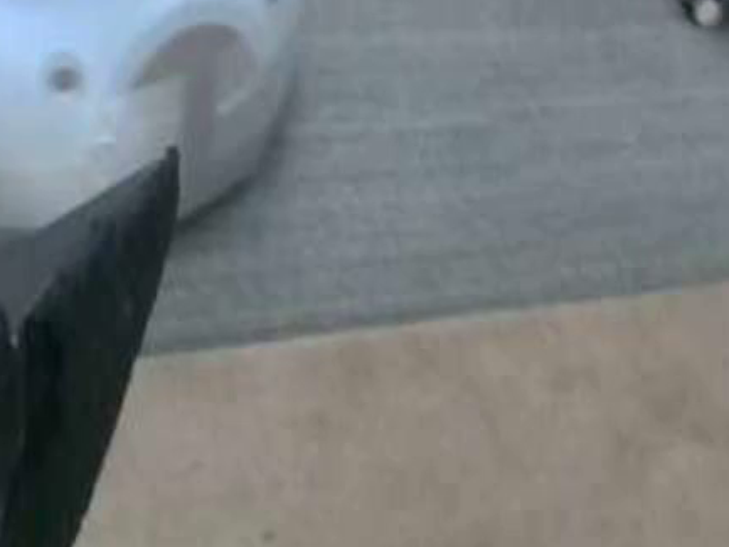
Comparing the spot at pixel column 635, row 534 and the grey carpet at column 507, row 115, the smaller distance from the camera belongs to the spot at pixel column 635, row 534.
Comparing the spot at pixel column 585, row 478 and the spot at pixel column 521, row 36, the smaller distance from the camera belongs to the spot at pixel column 585, row 478.
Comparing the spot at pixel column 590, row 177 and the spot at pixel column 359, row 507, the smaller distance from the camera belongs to the spot at pixel column 359, row 507.
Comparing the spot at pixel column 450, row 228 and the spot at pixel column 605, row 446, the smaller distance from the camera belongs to the spot at pixel column 605, row 446.
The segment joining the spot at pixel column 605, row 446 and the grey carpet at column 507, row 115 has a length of 0.422 m.
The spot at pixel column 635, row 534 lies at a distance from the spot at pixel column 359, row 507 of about 0.241 m.
